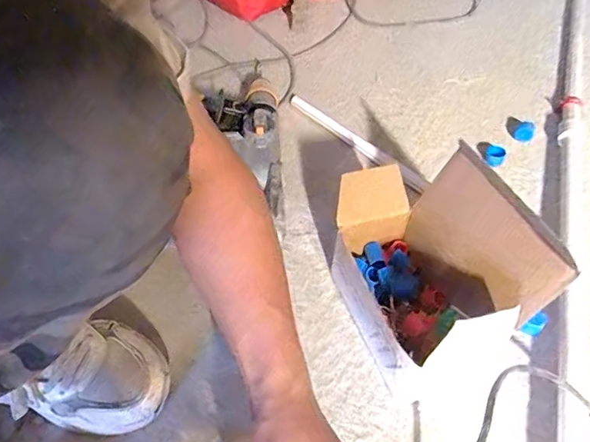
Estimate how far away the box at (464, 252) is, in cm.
50.6
